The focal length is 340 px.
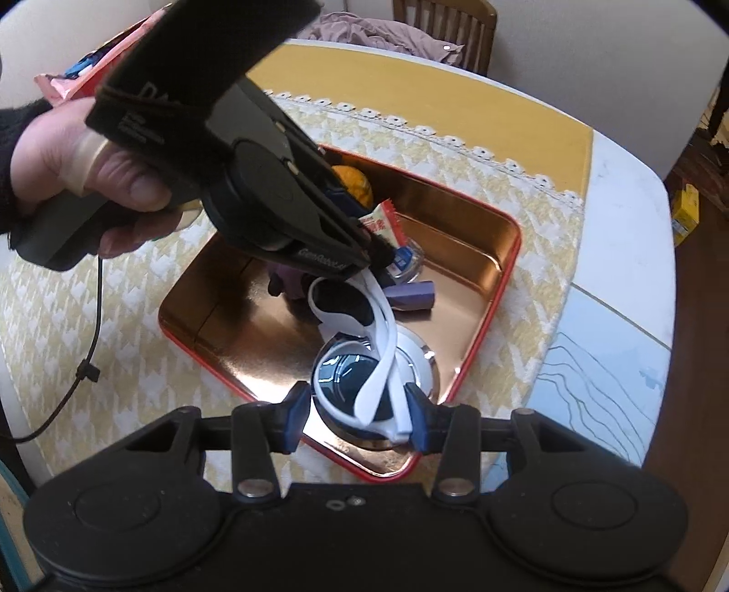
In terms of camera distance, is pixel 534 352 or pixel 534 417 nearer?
pixel 534 417

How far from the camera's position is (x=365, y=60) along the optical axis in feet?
1.391

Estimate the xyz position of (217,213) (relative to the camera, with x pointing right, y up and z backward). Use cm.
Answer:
(-4.6, 3.2, -10.2)

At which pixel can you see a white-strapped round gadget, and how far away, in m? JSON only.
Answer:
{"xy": [346, 378], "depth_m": 0.162}

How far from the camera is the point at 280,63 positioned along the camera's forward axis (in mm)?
451

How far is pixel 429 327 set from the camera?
239 mm

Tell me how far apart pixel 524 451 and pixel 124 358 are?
1.033ft

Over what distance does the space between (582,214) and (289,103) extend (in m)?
0.379

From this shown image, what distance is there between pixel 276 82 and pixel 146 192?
44.0 cm

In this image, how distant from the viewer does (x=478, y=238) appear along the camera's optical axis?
9.56 inches

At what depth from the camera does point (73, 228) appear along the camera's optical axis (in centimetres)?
11.4

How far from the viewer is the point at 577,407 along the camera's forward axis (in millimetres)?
210

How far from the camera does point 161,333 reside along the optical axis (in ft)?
0.860

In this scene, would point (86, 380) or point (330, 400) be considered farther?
point (86, 380)

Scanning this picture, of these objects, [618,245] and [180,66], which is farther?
[618,245]

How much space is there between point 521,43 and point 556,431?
1188 millimetres

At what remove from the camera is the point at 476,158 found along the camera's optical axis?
0.311 m

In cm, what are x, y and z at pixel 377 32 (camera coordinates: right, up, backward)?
(6.0, 85.4, -77.6)

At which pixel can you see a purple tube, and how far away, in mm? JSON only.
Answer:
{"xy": [410, 295], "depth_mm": 224}
